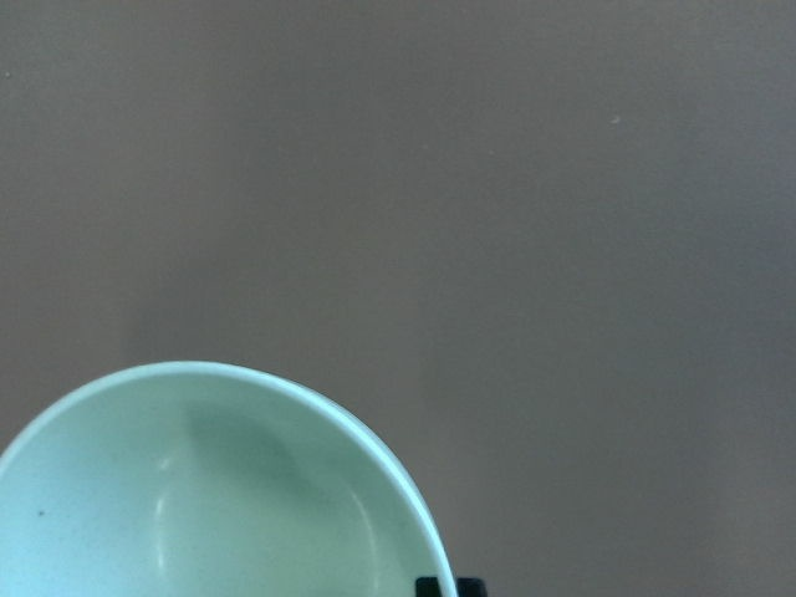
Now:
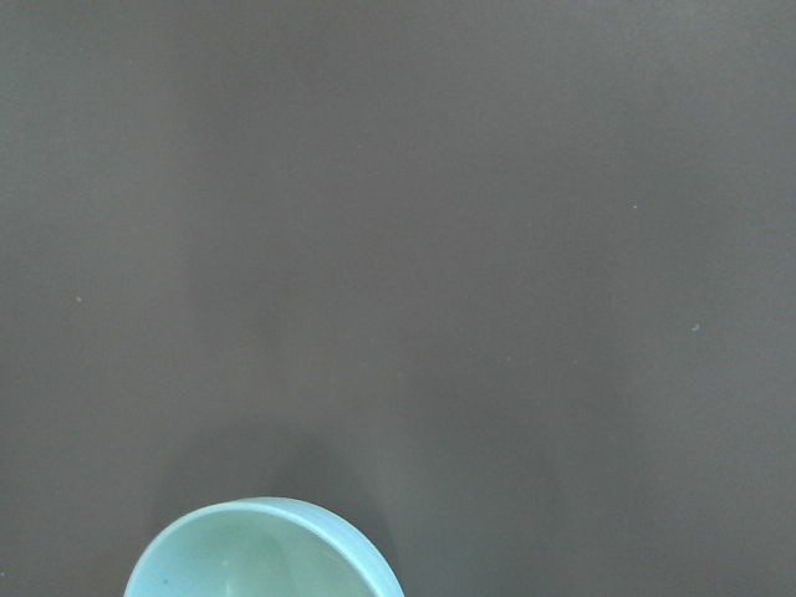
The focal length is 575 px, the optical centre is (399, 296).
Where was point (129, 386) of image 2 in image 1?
[46, 163]
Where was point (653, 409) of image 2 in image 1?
[568, 201]
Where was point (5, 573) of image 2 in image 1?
out of view
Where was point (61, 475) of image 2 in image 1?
out of view
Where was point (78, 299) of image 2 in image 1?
[7, 73]
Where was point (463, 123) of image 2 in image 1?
out of view
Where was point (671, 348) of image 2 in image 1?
[594, 138]
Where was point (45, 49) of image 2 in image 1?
out of view
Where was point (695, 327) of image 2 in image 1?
[622, 117]
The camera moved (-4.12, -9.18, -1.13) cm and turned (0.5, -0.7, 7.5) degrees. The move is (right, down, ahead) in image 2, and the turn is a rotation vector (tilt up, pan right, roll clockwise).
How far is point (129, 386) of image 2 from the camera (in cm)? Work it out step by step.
In image 1: (46, 163)
Lens distortion: small
Corrected for the turn = (46, 163) rotated by (-0.5, 0.7, -7.5) degrees = (42, 216)
Disparity in y = 216 - 386 = -170 px
Pixels from centre = 216 - 296 = -80 px
Depth = (focal length * move down - pixels from centre * move ahead) / disparity = (575 * (-9.18) - (-80) * (-1.13)) / (-170) = (-5278.5 - 90.4) / (-170) = -5368.9 / (-170) = 31.6 cm
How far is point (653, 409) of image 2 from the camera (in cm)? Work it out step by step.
In image 1: (568, 201)
Lens distortion: small
Corrected for the turn = (568, 201) rotated by (-0.5, 0.7, -7.5) degrees = (562, 184)
Disparity in y = 184 - 409 = -225 px
Pixels from centre = 184 - 296 = -112 px
Depth = (focal length * move down - pixels from centre * move ahead) / disparity = (575 * (-9.18) - (-112) * (-1.13)) / (-225) = (-5278.5 - 126.56) / (-225) = -5405.06 / (-225) = 24.0 cm
